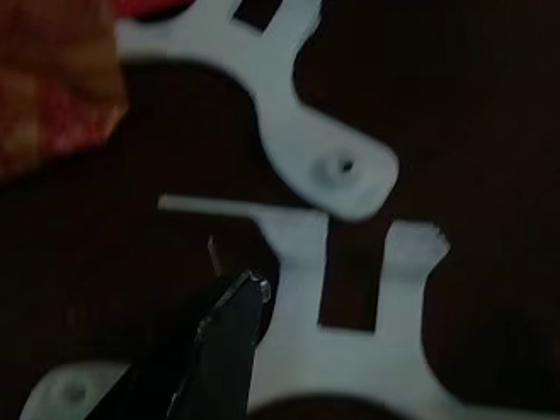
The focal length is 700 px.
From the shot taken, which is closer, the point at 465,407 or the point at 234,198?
the point at 465,407

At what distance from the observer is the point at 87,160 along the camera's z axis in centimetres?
17.4

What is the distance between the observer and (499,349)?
0.14 m

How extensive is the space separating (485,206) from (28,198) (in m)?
0.11

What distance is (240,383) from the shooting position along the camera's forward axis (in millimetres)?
102

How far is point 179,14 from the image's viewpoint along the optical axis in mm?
194

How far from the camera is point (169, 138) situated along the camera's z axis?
17.6 cm

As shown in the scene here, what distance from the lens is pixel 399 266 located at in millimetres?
155

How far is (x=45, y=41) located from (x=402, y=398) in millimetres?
106

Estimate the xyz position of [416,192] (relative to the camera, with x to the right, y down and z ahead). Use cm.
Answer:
(3.3, -0.4, 16.4)

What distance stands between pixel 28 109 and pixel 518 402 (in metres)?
0.12

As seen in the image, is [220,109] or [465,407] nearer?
[465,407]

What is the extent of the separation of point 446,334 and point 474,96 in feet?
0.22

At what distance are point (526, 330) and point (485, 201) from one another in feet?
0.11

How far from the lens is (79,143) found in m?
0.17

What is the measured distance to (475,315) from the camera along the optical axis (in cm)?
14.7

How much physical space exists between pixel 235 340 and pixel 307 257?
58 millimetres

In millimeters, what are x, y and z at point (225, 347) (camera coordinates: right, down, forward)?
(-7, 18, 95)

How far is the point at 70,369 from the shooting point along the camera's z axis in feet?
0.47

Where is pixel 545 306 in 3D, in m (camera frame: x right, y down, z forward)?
(0.059, 0.022, 0.148)
